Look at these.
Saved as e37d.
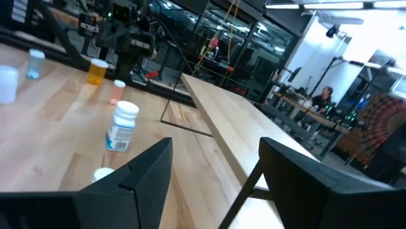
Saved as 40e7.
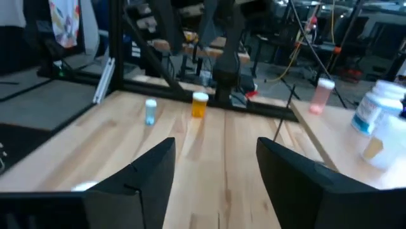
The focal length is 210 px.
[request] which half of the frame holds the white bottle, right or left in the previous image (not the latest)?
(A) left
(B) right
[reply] (A) left
